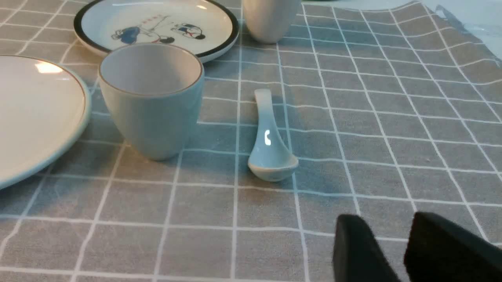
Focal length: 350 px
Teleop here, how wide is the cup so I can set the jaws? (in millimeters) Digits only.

67

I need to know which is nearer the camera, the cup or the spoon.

cup

